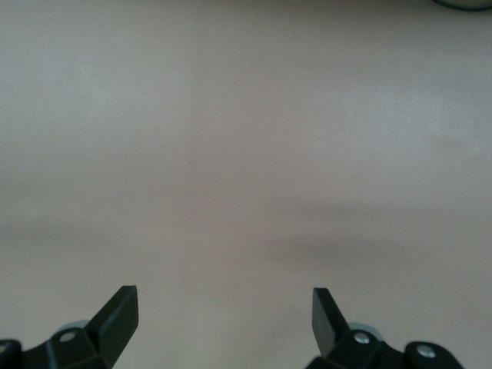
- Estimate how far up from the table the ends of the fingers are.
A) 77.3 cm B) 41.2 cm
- B
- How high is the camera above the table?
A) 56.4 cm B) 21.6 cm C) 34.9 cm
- A
